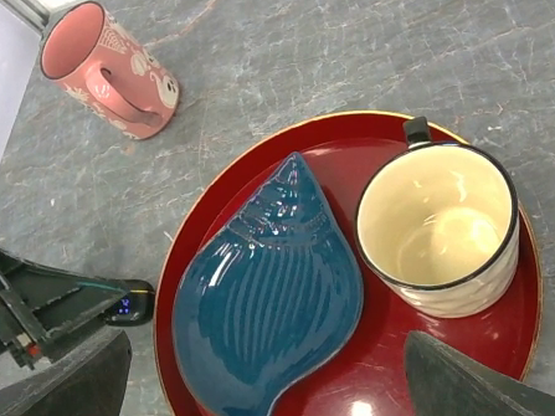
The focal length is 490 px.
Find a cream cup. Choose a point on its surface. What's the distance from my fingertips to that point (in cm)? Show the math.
Where the fingertips would meet: pixel (265, 343), depth: about 14.9 cm
Cream cup: pixel (438, 231), depth: about 33.6 cm
Ahead = object depth - fingertip depth = 33.6 - 14.9 = 18.7 cm
Right of the fingertips: about 11.8 cm
Down from the fingertips: about -5.1 cm
Total distance = sqrt(ahead^2 + right^2 + down^2) = sqrt(18.7^2 + 11.8^2 + (-5.1)^2) = 22.7 cm
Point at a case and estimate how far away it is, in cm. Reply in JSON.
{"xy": [132, 306], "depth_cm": 45.0}
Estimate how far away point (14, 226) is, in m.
0.622
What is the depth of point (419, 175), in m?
0.289
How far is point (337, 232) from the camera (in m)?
0.354
